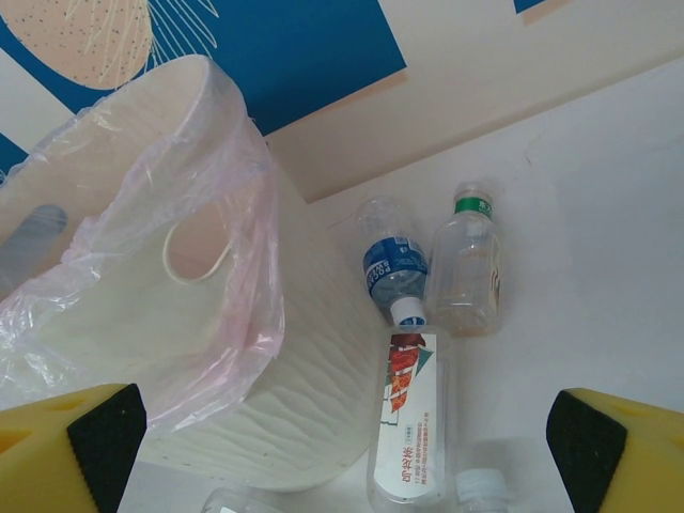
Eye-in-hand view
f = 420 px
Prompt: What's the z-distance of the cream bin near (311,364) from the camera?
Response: 293 mm

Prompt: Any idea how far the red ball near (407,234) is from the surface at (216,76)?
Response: I can't find the red ball in this picture.

